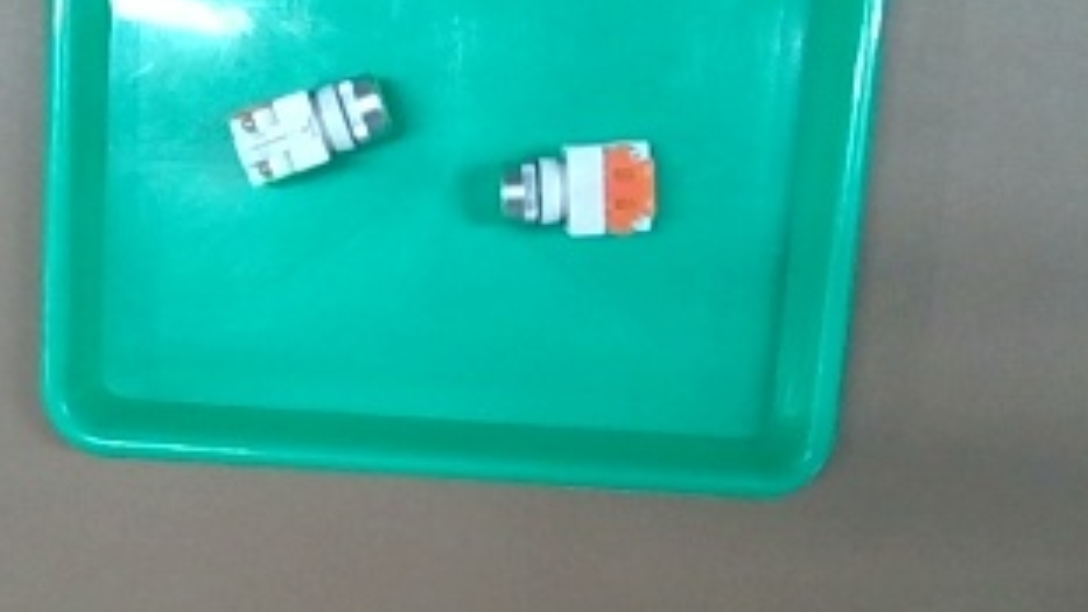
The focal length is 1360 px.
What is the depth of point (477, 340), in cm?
59.2
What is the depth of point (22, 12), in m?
0.57
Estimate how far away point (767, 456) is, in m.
0.58
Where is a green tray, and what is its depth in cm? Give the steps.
Position in the image: (456, 442)
Opposite edges: (47, 148), (864, 194)
Span in pixels = sqrt((864 - 47)**2 + (194 - 148)**2) = 818 px
True span ~ 33.8 cm
Distance = focal length * true span / span in pixels = 1360 * 33.8 / 818 = 56.2 cm
